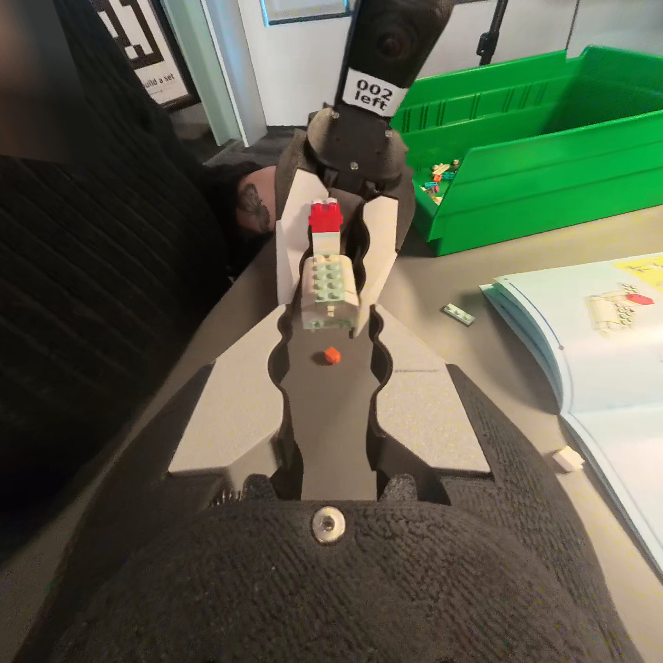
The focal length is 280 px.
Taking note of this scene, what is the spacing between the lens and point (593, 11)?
168.4 centimetres

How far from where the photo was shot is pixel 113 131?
0.206 metres

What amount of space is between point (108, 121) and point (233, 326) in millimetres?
174

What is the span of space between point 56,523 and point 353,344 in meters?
0.222

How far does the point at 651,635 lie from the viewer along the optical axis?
120 mm

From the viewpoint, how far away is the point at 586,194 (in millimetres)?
259

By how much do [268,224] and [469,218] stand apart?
0.205m

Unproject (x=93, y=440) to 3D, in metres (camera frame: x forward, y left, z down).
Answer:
(0.183, 0.156, 0.072)

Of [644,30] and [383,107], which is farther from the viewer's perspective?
[644,30]

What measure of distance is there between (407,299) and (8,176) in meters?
0.269

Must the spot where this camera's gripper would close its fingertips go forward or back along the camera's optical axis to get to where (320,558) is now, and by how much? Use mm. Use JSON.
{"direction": "back", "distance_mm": 107}

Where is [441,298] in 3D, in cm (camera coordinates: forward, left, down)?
(25.0, -9.9, -2.9)

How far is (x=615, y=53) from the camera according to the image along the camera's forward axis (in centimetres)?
31.6

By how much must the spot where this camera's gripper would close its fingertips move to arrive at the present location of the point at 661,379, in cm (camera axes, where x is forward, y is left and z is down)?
(1.9, -20.5, 4.3)

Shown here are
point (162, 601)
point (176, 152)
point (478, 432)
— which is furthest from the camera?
point (176, 152)

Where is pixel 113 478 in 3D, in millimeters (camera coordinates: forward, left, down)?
(61, 48, 32)

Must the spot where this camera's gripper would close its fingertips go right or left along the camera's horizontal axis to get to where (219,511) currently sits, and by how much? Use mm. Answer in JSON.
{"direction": "left", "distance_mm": 21}

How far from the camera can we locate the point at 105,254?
0.189m

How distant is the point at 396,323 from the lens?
11.7cm

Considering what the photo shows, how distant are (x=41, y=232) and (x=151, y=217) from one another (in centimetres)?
7.6

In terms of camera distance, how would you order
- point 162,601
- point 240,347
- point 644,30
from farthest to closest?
point 644,30 > point 240,347 > point 162,601

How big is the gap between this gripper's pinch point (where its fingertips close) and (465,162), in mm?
155

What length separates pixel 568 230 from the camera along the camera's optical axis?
0.291 metres

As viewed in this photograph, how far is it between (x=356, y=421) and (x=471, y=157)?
8.09 inches

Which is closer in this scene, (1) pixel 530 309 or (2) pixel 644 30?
(1) pixel 530 309

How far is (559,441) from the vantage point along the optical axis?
0.560 ft
